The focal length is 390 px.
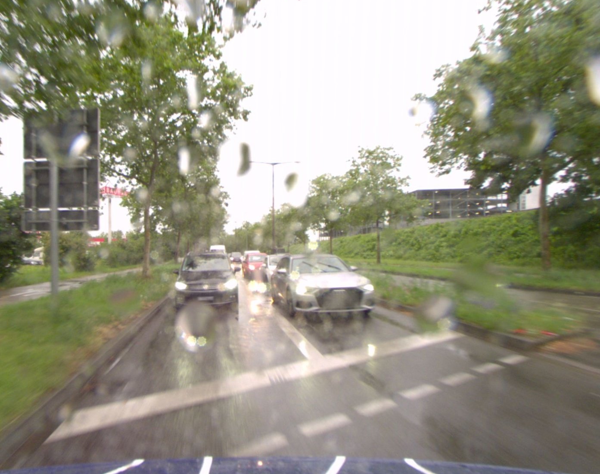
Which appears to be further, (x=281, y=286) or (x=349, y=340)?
(x=281, y=286)

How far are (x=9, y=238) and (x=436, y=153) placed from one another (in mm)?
21943

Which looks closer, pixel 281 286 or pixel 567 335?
pixel 567 335

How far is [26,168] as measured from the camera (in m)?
8.21

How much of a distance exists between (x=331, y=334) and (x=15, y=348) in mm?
5814

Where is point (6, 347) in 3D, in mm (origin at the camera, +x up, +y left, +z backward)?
(-1613, 4298, -4845)

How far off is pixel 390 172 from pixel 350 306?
29.9m

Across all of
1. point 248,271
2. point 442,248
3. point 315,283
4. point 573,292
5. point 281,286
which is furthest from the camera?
point 442,248

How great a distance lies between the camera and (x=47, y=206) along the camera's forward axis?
8.26 m

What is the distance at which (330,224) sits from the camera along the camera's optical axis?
4836 centimetres

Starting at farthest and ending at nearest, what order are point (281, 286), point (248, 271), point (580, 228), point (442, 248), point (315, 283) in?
point (442, 248)
point (580, 228)
point (248, 271)
point (281, 286)
point (315, 283)

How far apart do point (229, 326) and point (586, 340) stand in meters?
6.26

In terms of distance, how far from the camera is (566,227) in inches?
1252

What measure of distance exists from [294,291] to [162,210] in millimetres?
23874

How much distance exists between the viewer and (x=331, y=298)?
8626 millimetres

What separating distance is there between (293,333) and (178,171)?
708 inches

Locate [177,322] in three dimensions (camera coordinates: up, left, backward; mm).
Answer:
(-2157, 3134, -9370)

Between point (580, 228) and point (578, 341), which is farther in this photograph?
point (580, 228)

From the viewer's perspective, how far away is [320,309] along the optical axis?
8.57 metres

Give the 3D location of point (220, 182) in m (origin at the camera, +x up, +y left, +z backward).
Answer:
(5.14, 7.84, -36.46)

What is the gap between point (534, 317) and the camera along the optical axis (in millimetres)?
8792

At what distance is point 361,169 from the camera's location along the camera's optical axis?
3893 cm

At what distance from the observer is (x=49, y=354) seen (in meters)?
4.83
